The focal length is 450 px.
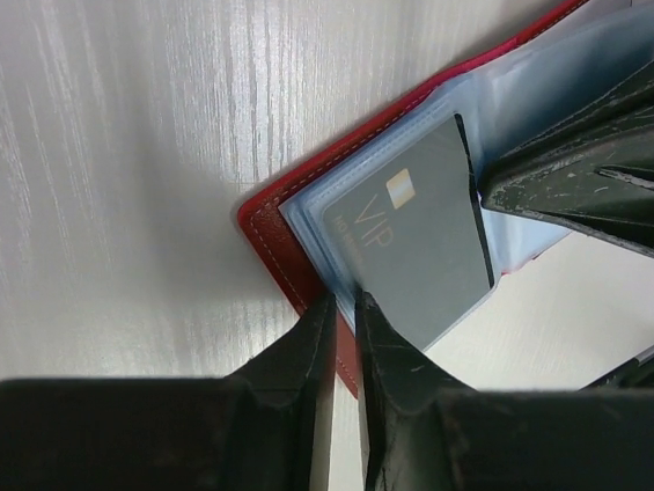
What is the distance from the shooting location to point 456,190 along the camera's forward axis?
153 mm

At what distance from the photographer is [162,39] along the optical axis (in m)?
0.096

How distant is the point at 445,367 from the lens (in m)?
0.223

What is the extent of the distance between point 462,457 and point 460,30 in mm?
133

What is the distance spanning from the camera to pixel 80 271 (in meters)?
0.110

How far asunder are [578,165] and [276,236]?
9.5cm

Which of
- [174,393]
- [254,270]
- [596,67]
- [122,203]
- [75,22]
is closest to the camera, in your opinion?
[174,393]

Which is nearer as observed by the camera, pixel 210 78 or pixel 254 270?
pixel 210 78

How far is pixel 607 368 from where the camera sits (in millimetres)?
361

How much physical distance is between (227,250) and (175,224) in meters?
0.017

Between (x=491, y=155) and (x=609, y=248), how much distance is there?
152mm

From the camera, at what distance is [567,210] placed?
0.494 ft

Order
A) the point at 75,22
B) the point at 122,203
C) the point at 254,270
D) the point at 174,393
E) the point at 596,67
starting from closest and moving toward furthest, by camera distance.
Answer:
1. the point at 174,393
2. the point at 75,22
3. the point at 122,203
4. the point at 254,270
5. the point at 596,67

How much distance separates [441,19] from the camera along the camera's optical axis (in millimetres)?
128

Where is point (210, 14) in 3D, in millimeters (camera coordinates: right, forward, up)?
(-25, 98, 50)

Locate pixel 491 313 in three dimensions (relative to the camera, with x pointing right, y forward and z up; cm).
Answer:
(8.2, 22.1, -3.4)

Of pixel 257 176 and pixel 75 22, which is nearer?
pixel 75 22

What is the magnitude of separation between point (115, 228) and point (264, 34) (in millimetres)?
58

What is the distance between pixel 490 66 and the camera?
13.9 cm

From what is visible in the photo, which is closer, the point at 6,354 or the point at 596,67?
the point at 6,354

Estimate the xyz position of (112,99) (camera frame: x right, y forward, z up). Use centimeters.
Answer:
(-4.5, 9.7, 3.1)

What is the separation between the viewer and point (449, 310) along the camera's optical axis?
17.8 cm

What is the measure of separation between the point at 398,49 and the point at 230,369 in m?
0.112
